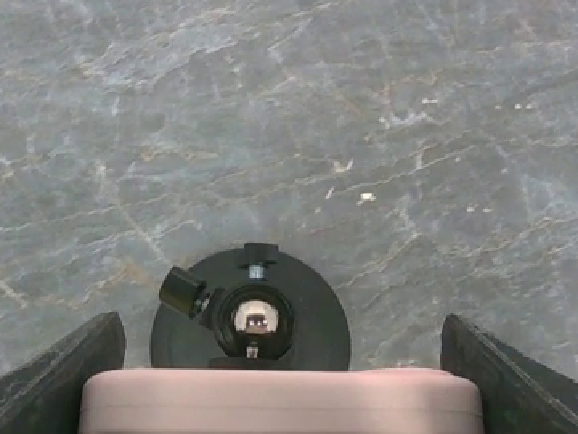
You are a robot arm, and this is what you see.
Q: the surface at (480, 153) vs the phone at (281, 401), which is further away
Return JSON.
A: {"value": "surface at (480, 153)"}
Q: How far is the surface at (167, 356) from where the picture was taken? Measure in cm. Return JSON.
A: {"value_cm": 34.8}
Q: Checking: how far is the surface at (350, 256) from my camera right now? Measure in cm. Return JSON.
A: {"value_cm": 37.7}
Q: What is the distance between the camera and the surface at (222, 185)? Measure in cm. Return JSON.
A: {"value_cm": 38.3}
